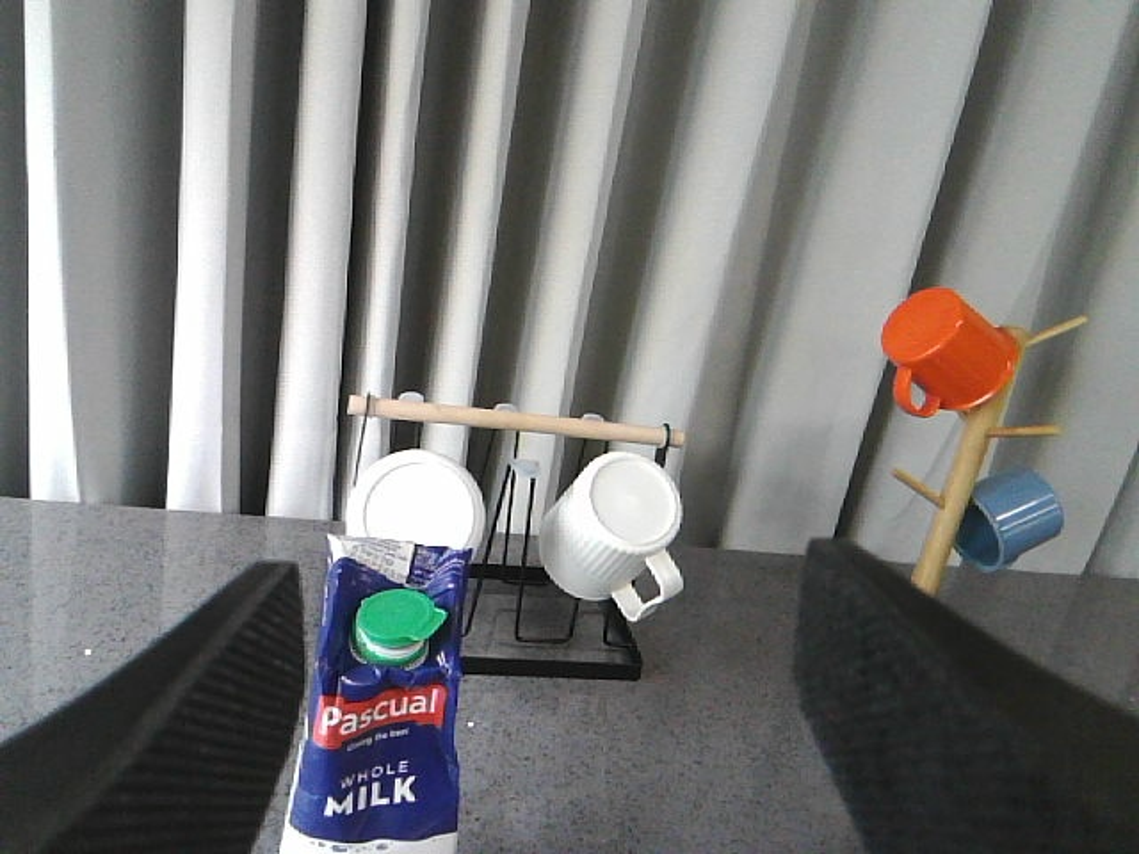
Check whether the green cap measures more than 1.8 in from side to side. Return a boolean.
false
